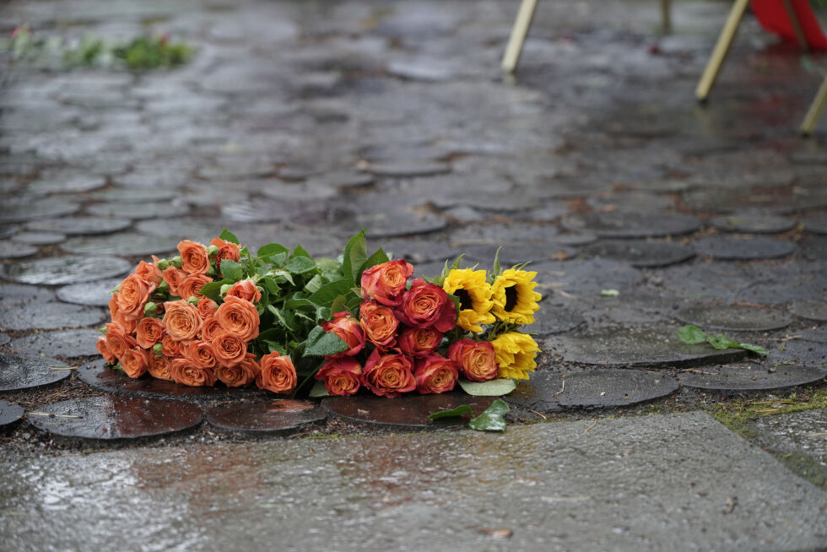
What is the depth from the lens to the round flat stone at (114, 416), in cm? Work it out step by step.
Opposite edges: (27, 416), (203, 416)
Real size across the line of sight ≈ 21.4 cm
Size in the image = 203 - 27 = 176 px
Focal length ≈ 2440 px
Depth = focal length * real size / size in the image = 2440 * 21.4 / 176 = 296.7 cm
